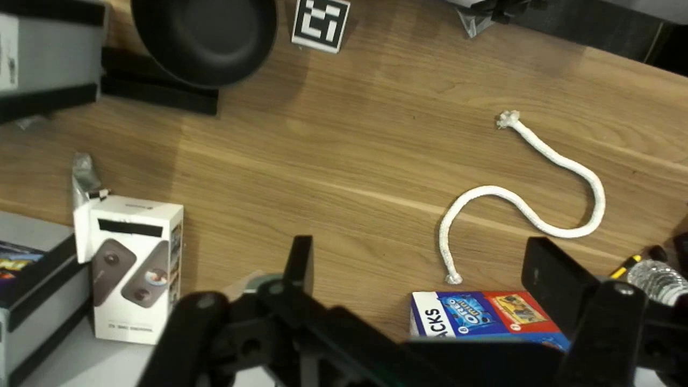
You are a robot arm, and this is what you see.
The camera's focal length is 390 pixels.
<question>What's the range from the camera to the surface at x=77, y=79?
[A] 0.332 meters [B] 0.487 meters</question>
<answer>B</answer>
<question>I want to know how far the surface at x=47, y=149 is from the camera.
[A] 0.580 meters [B] 0.192 meters [C] 0.334 meters [D] 1.009 meters</question>
<answer>A</answer>
<question>Depth estimate for the surface at x=260, y=173, please.
[A] 1.125 meters [B] 0.321 meters [C] 2.105 meters [D] 0.601 meters</question>
<answer>D</answer>
<question>Which object, the surface at x=202, y=150 or the surface at x=195, y=313, has more distance to the camera?
[A] the surface at x=202, y=150 [B] the surface at x=195, y=313</question>
<answer>A</answer>
<question>Can you see whether the surface at x=348, y=331 or the surface at x=617, y=258 is farther from the camera?
[A] the surface at x=348, y=331 [B] the surface at x=617, y=258</question>
<answer>B</answer>
